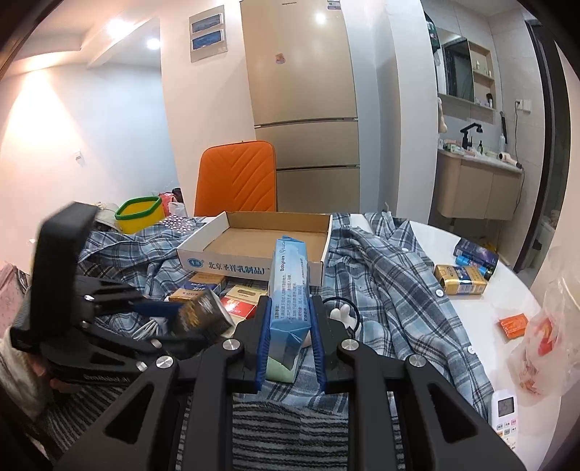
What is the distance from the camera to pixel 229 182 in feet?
2.54

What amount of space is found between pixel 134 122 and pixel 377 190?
3236 millimetres

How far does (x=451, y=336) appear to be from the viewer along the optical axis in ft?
0.59

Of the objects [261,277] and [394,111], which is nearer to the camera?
[261,277]

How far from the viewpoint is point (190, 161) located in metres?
1.67

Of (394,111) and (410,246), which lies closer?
(410,246)

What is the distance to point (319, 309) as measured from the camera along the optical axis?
10.0 cm

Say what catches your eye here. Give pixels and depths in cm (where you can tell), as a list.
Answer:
- orange packet (513, 324)
- orange chair (236, 178): 75.8 cm
- pink-white charm (343, 313): 22.2 cm
- plastic bag (543, 344)
- remote (505, 417)
- open cardboard box (261, 241): 43.9 cm

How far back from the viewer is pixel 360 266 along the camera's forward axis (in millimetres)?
350

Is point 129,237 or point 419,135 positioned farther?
point 419,135

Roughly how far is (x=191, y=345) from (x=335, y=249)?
29.1cm

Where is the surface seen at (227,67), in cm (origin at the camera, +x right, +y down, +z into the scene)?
(-46.5, -131.7, 122.4)

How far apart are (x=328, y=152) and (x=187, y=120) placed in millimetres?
1246

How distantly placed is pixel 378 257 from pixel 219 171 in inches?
26.59

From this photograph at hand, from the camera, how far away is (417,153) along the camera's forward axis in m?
1.02

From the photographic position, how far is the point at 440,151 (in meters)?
1.02

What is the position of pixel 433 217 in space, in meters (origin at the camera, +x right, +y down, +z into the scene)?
(1.166, -0.216, 1.531)

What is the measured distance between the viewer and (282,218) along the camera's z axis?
464 mm
